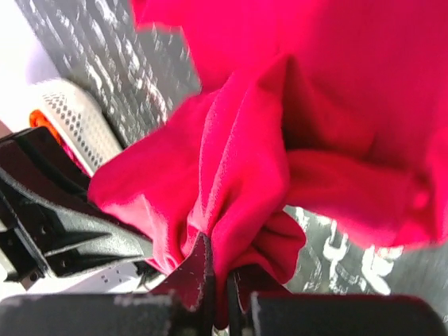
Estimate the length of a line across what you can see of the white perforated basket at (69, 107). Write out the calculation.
Real span ≈ 9.0 cm
Opposite edges: (58, 133), (96, 102)
Span in the image = √((96 − 58)² + (133 − 102)²) = 49 px
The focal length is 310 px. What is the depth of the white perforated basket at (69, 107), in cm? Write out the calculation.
Depth = focal length × real span ÷ span in the image = 310 × 9.0 ÷ 49 = 56.9 cm
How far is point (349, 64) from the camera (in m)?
0.155
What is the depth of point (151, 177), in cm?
18.5
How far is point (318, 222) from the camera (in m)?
0.275
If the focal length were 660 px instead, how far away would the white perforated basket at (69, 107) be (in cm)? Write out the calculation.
Depth = focal length × real span ÷ span in the image = 660 × 9.0 ÷ 49 = 121.2 cm
